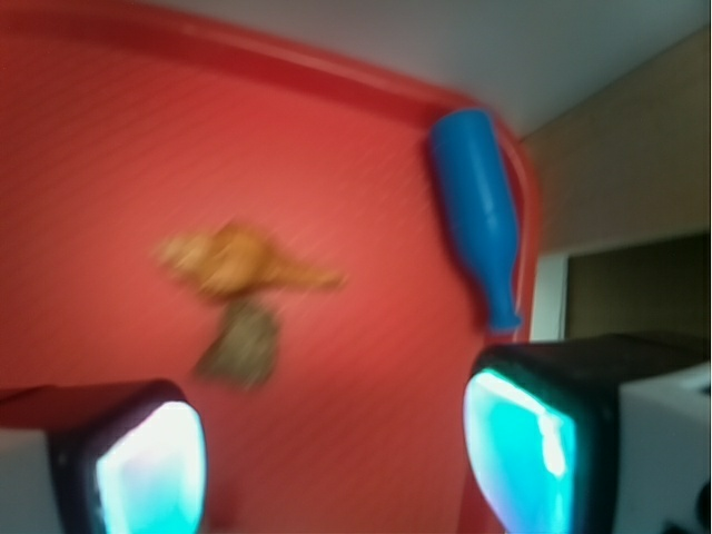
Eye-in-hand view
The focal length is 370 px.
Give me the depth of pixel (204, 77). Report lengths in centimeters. 17.7 cm.
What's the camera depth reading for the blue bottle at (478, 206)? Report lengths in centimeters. 18.0 cm.
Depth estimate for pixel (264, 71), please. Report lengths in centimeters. 17.8 cm.
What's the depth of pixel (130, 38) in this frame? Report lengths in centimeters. 16.4 cm.
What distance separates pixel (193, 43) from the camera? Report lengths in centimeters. 16.7 cm.
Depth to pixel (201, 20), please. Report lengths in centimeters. 16.5 cm.
